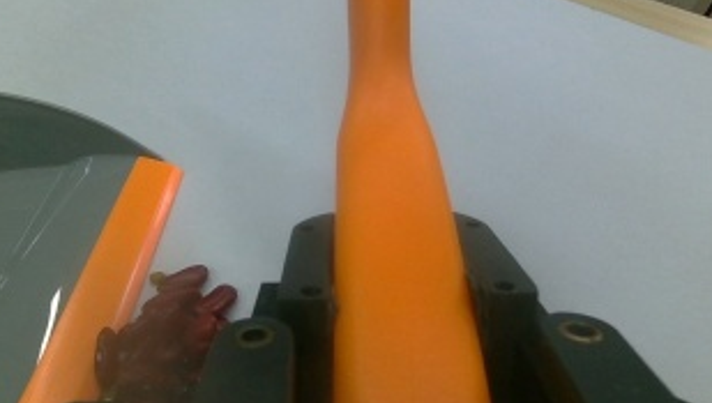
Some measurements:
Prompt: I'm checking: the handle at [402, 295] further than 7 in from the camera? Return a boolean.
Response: false

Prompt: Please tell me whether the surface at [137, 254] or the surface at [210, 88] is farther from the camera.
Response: the surface at [210, 88]

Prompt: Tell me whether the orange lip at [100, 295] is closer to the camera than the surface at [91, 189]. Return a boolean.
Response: true

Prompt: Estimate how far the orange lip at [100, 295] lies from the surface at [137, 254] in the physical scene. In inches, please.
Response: around 0.7 in

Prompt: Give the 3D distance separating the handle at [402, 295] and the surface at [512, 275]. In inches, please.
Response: around 0.7 in

